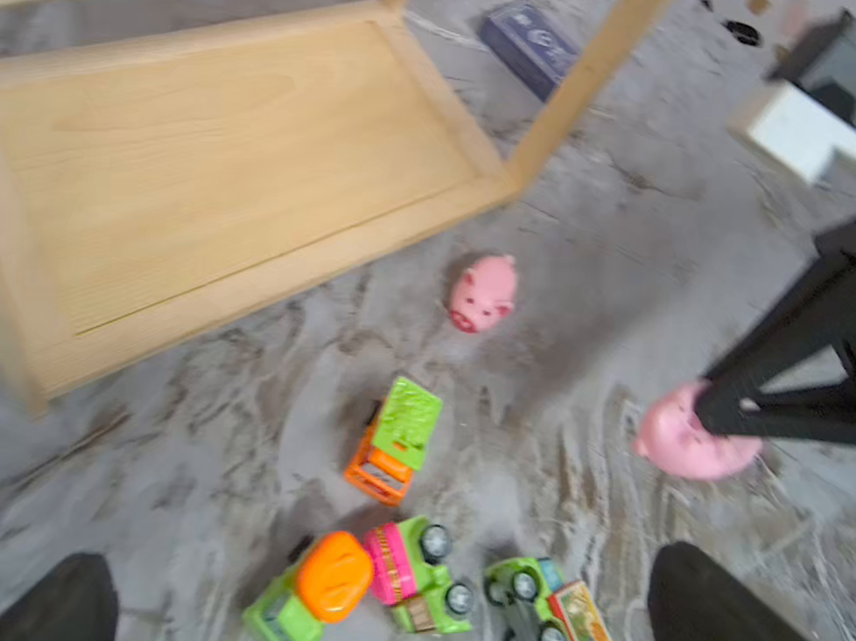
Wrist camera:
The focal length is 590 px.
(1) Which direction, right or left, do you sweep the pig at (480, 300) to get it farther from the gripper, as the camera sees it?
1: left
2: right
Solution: 2
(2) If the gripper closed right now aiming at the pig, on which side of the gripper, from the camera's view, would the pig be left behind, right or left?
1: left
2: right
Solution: 2
